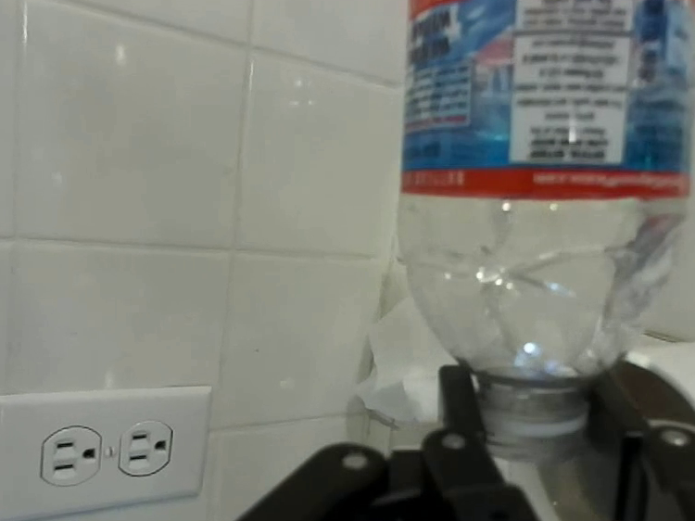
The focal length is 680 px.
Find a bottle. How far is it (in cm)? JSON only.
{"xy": [552, 68], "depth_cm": 12.6}
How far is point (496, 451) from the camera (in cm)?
15.8
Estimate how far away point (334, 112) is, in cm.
39.6
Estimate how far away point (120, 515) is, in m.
0.374
